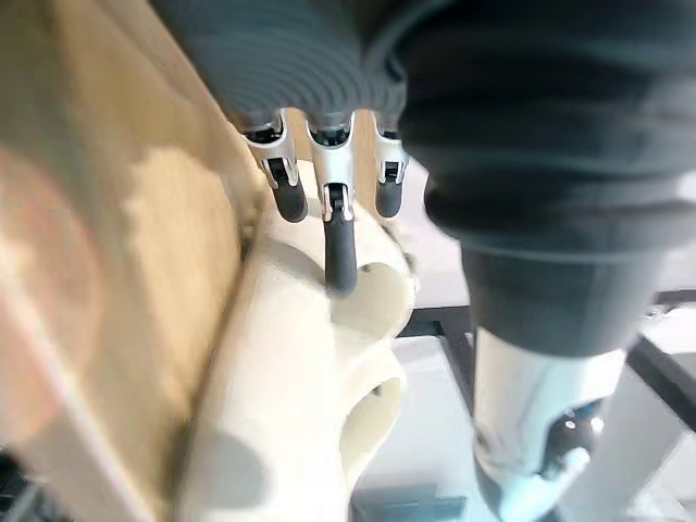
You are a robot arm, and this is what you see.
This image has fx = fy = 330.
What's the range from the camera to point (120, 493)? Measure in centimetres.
6.1 centimetres
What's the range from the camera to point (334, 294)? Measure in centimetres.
10.8 centimetres
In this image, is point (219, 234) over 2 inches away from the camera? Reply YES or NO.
YES
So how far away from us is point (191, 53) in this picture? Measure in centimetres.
6.1 centimetres
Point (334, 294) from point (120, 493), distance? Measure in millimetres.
69 millimetres
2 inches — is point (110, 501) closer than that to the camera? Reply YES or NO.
NO
